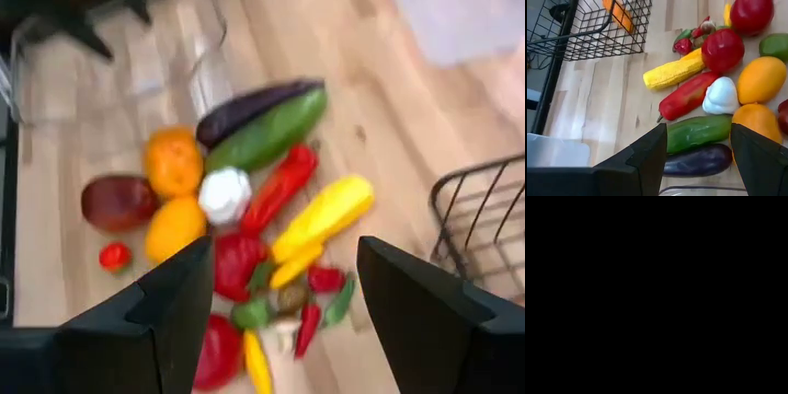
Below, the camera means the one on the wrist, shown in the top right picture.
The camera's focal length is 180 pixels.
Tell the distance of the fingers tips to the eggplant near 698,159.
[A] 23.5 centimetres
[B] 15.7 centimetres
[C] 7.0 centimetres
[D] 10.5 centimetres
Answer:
B
